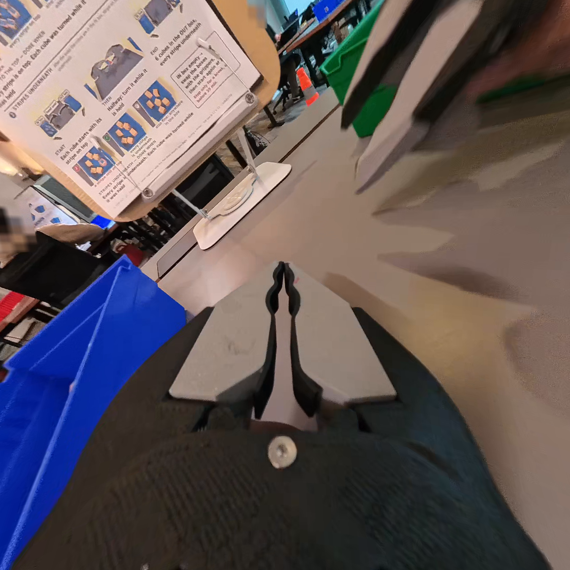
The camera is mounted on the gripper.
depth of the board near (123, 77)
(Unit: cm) That's 30.0 centimeters.
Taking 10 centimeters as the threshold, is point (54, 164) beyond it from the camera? Yes
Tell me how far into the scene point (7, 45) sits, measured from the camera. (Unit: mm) About 270 millimeters.
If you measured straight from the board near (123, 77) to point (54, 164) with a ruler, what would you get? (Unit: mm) roughly 143 millimeters
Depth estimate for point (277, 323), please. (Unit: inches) Around 8.9 inches.
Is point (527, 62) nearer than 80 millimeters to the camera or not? No
